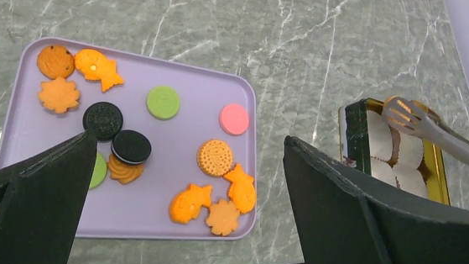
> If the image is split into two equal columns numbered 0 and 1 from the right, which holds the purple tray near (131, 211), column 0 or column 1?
column 1
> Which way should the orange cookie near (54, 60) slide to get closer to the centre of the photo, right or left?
right
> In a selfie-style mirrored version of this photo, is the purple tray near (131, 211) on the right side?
yes
